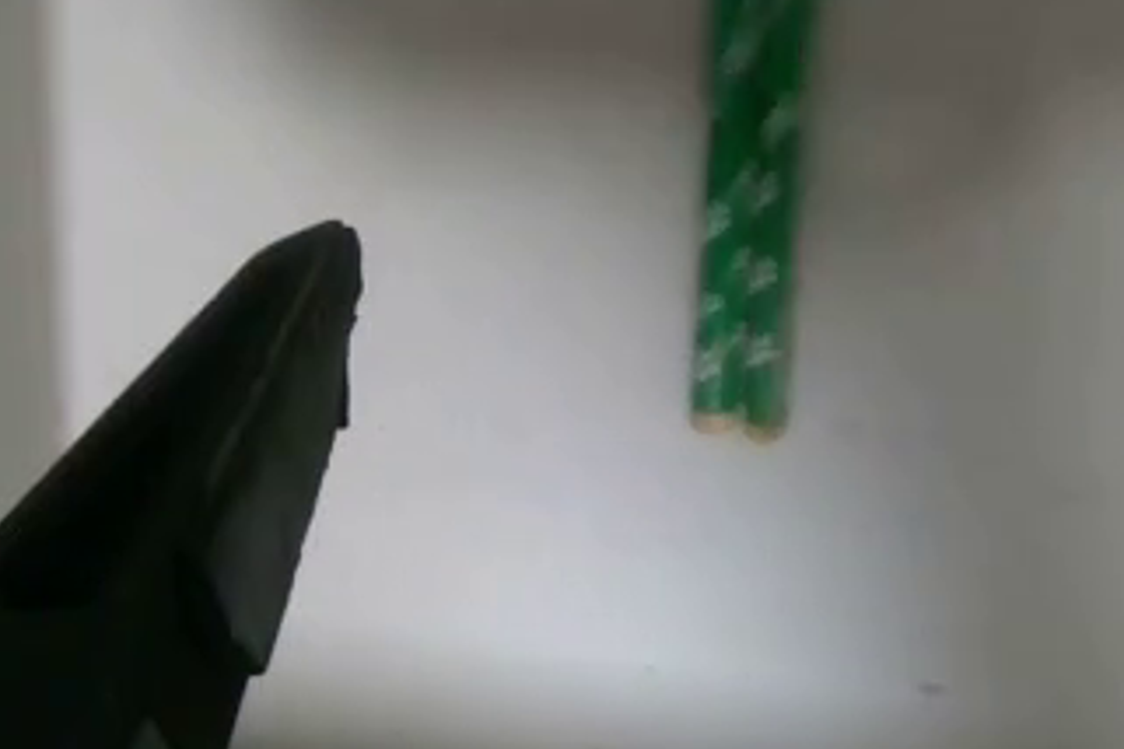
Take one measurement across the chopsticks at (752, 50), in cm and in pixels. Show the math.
Real span ≈ 1.5 cm
Edge pixels: (706, 46), (814, 57)
Span in pixels = sqrt((814 - 706)^2 + (57 - 46)^2) = 109 px
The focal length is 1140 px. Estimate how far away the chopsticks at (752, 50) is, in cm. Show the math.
Depth = focal length * real span / span in pixels = 1140 * 1.5 / 109 = 15.7 cm
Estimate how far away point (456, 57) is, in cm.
16.1
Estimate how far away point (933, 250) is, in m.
0.17
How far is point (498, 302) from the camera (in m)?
0.17
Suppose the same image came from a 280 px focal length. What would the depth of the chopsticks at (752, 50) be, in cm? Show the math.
Depth = focal length * real span / span in pixels = 280 * 1.5 / 109 = 3.9 cm
